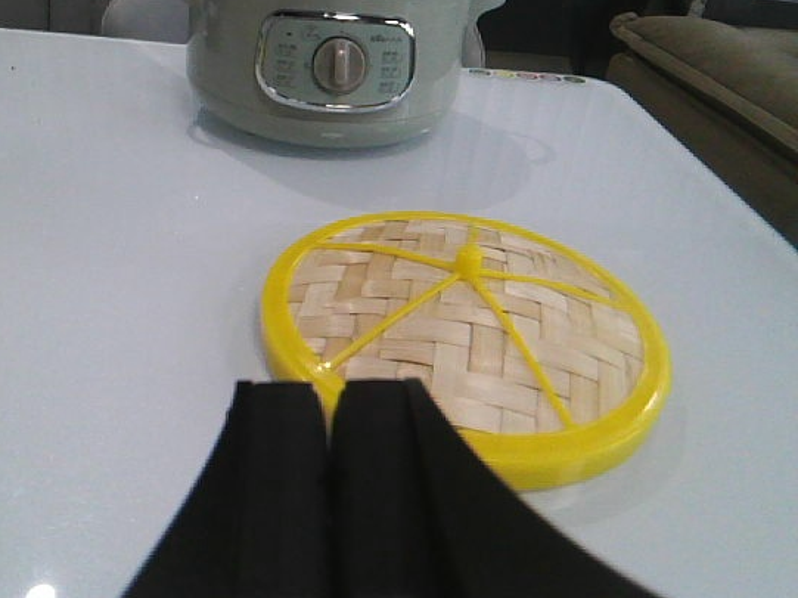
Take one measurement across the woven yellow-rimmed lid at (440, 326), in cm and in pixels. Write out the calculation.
Actual size ≈ 21.3 cm
Opposite edges: (277, 262), (658, 413)
Size in the image = √((658 − 277)² + (413 − 262)²) = 410 px
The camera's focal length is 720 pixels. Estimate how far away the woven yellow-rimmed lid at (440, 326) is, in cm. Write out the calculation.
Distance = focal length × actual size ÷ size in the image = 720 × 21.3 ÷ 410 = 37.4 cm
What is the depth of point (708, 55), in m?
1.36
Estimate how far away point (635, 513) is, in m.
0.32
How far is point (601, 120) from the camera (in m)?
0.75
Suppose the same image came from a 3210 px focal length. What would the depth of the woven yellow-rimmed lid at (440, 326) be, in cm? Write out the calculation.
Distance = focal length × actual size ÷ size in the image = 3210 × 21.3 ÷ 410 = 166.8 cm
